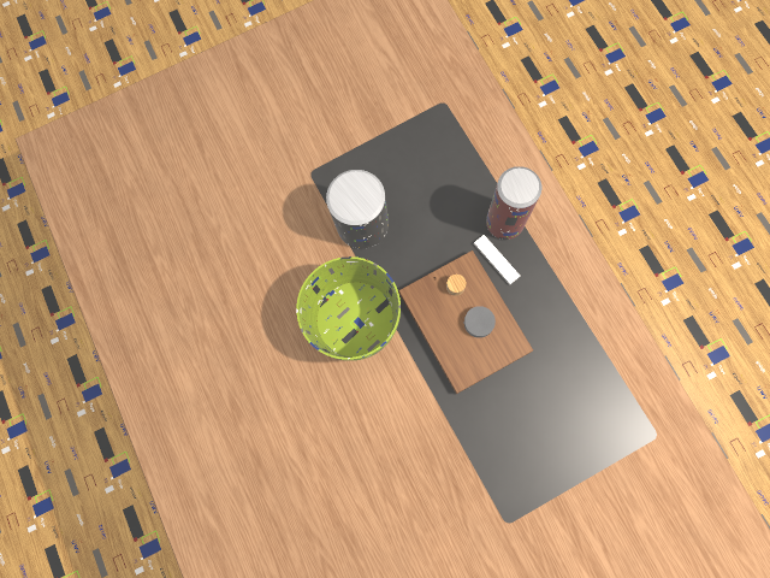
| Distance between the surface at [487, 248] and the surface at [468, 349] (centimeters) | 14.5 |
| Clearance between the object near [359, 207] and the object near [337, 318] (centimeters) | 3.5 |
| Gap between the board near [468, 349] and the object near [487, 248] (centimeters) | 1.1 |
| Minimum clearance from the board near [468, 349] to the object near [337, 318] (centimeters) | 1.3 |
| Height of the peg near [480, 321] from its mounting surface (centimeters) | 1.4 |
